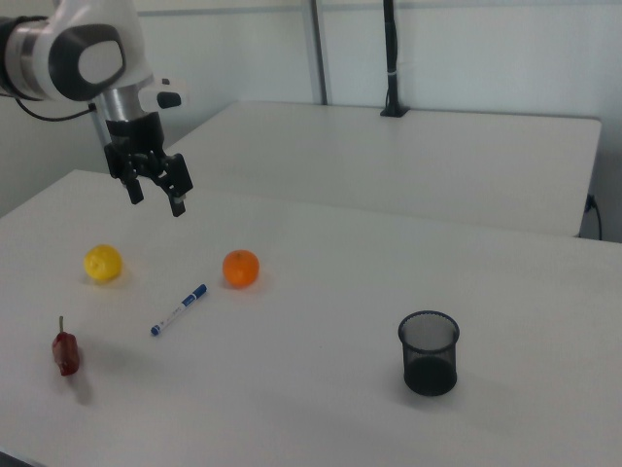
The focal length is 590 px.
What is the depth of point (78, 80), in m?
0.702
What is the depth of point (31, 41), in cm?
69.2
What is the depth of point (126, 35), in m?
0.767
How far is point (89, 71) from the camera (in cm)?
70.9
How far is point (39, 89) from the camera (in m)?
0.714
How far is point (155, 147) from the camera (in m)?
0.864
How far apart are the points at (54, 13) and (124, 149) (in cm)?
20.5
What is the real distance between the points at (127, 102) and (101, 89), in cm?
6.3
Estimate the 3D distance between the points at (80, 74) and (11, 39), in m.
0.095
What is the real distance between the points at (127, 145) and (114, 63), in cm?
14.0
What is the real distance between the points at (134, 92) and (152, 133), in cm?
6.9
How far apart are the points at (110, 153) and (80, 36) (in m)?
0.252
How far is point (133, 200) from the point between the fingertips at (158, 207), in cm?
4.6
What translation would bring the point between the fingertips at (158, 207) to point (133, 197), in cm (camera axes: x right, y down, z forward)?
-4.3, -1.8, 0.8
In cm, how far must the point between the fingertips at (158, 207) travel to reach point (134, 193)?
4.8
